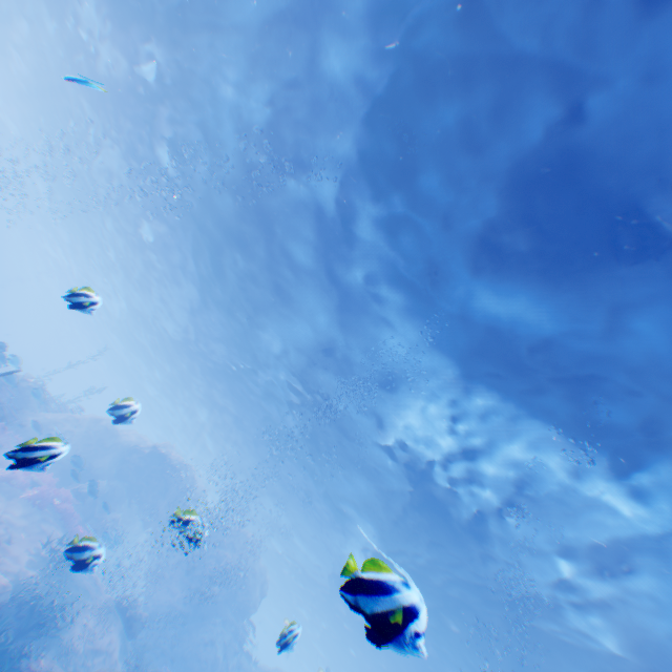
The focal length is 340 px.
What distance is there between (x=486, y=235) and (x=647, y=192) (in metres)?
3.01

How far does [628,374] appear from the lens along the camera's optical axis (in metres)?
7.73

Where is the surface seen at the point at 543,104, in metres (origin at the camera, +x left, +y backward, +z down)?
(-4.23, -6.85, -4.72)

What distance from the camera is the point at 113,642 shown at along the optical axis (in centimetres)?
1341

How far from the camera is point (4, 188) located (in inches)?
2030

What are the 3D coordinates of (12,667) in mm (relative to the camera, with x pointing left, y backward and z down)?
(8405, -8719, 8596)

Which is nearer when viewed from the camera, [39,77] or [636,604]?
[636,604]

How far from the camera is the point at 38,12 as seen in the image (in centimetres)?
2020

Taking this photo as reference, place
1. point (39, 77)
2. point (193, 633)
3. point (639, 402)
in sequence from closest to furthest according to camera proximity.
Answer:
point (639, 402), point (193, 633), point (39, 77)

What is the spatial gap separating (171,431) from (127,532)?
14.8 meters

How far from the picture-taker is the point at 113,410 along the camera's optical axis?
23.9ft

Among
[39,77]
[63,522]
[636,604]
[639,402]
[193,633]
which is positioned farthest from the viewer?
[39,77]

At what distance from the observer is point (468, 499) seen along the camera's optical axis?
12695 millimetres

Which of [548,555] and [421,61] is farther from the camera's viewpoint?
[548,555]

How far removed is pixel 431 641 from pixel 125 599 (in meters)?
16.4

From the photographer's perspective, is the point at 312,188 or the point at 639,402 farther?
the point at 312,188

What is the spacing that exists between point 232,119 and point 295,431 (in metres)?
15.6

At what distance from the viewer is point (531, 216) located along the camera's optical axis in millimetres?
7758

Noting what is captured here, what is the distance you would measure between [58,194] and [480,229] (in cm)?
4131

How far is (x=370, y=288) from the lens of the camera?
38.6 feet

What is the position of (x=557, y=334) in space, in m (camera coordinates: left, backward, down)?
(-5.52, -8.39, -0.04)

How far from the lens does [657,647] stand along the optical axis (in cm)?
998

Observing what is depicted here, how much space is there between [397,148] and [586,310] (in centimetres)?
628
